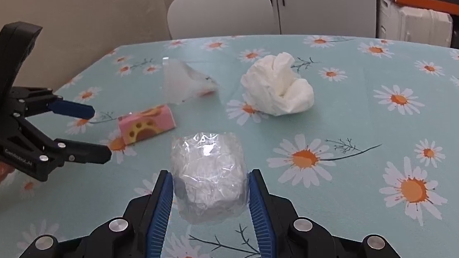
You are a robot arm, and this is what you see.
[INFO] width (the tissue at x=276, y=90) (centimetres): 5.8
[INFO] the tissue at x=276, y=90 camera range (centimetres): 23.9
